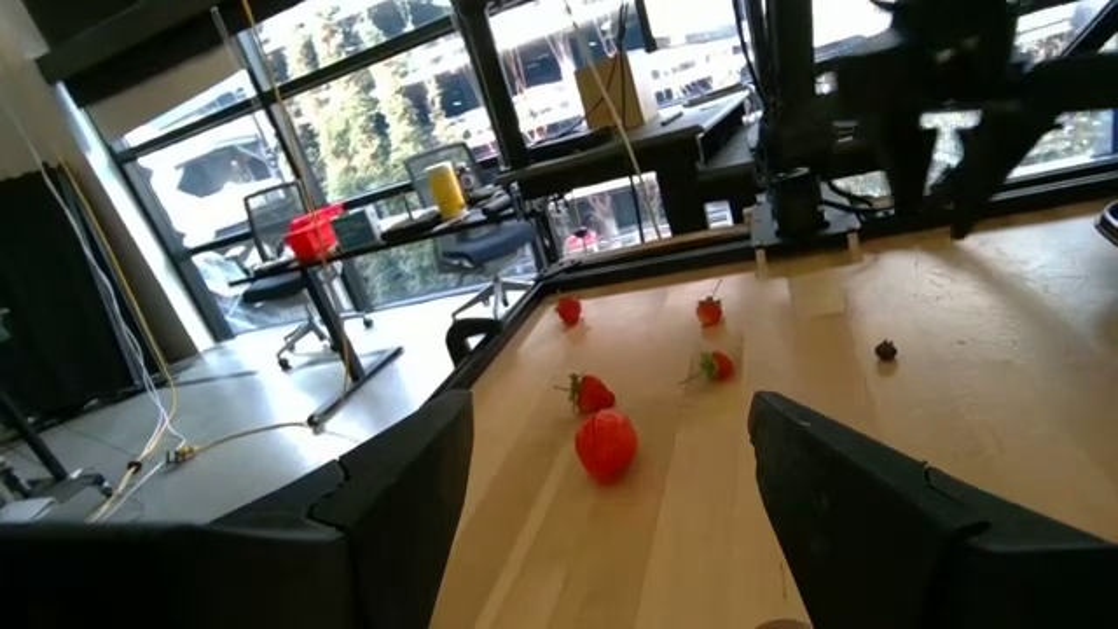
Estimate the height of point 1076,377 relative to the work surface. 0.0 centimeters
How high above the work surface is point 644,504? 0.0 centimeters
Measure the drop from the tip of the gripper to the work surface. 19.5 centimeters
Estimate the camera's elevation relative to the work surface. 25.4 centimeters
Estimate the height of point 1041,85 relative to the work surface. 19.2 centimeters
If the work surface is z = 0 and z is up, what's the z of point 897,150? 16.2 centimeters
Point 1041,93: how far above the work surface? 18.8 centimeters
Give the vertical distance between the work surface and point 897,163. 15.3 centimeters
